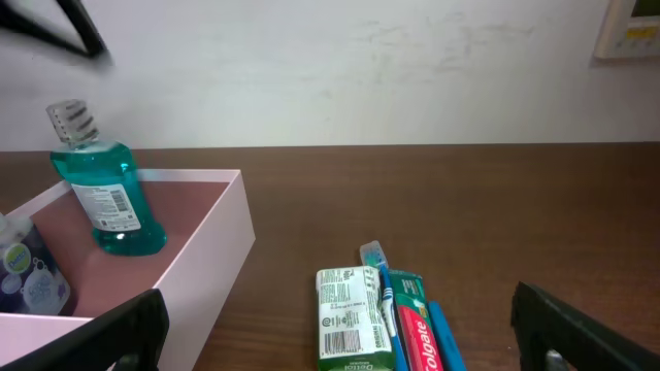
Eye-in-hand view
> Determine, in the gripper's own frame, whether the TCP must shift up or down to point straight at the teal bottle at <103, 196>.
down
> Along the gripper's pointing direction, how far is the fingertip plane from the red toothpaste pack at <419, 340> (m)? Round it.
approximately 0.11 m
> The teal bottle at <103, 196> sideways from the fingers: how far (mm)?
left: 225 mm
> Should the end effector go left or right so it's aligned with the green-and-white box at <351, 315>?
right
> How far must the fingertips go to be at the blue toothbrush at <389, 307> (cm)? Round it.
approximately 21 cm
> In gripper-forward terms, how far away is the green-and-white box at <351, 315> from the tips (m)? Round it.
approximately 0.12 m
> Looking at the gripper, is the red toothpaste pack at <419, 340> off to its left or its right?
right
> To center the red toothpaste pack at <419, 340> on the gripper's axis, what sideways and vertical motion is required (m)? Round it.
right: 0.07 m and down: 0.14 m
